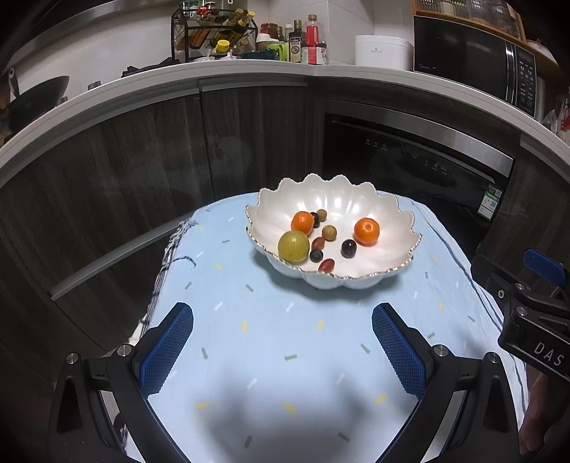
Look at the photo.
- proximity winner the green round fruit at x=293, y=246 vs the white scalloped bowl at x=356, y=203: the green round fruit
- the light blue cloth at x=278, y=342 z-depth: 0.244 meters
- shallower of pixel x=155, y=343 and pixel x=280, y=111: pixel x=155, y=343
